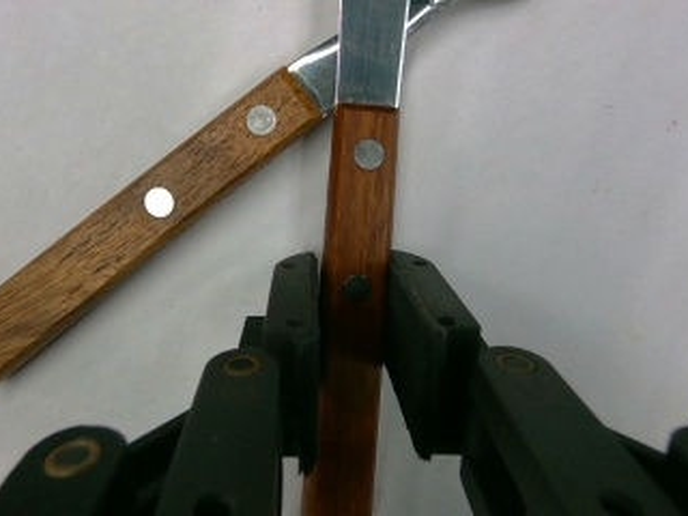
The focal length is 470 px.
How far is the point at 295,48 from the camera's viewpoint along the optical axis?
10.3 centimetres

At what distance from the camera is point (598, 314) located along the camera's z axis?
4.52 inches

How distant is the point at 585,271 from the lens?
11.3cm

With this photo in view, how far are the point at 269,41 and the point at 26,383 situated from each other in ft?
0.32

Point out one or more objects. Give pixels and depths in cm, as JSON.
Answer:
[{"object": "reddish wooden handle", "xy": [355, 259], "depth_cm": 8.8}, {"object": "steel blade", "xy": [373, 50], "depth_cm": 8.7}, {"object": "paler brown wooden handle", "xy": [123, 226], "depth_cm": 9.7}]

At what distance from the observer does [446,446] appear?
0.237ft

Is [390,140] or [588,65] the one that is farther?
[588,65]

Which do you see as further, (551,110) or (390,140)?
(551,110)

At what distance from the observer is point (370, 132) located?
0.284 ft

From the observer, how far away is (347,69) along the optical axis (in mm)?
86

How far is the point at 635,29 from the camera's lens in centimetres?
10.9

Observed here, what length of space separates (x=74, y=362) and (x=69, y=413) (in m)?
0.01

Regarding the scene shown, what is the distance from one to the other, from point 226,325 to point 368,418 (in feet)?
0.13

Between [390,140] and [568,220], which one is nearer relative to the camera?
[390,140]

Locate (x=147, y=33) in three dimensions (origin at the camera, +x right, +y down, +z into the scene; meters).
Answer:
(-0.044, -0.050, 0.100)

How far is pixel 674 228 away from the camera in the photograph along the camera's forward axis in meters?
0.11

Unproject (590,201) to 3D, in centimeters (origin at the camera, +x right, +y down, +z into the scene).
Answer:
(5.7, -1.3, 11.2)
